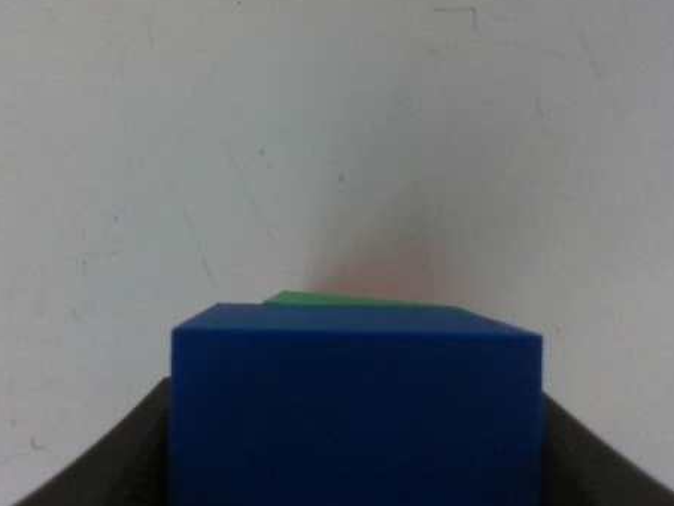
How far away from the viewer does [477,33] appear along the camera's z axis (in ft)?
0.81

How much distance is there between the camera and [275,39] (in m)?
0.24

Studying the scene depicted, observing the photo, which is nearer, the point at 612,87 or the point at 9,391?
the point at 9,391

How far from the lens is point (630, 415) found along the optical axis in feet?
0.79

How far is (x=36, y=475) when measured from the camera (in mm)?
224

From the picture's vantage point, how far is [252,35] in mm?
243

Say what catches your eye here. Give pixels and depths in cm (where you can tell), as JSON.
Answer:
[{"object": "green cube", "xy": [346, 300]}, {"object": "blue cube", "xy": [357, 415], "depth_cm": 9.0}]

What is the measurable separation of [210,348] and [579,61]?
205 mm

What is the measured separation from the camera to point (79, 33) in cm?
23.9

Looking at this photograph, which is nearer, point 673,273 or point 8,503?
point 8,503

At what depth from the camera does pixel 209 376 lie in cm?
9.1

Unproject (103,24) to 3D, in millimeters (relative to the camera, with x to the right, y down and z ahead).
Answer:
(-84, -82, 240)

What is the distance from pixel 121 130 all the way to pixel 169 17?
4.5 cm

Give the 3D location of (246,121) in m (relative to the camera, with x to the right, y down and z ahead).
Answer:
(-0.032, -0.047, 0.240)

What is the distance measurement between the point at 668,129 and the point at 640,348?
0.08 metres

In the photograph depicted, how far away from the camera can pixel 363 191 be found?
0.24 m

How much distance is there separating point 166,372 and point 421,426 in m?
0.16
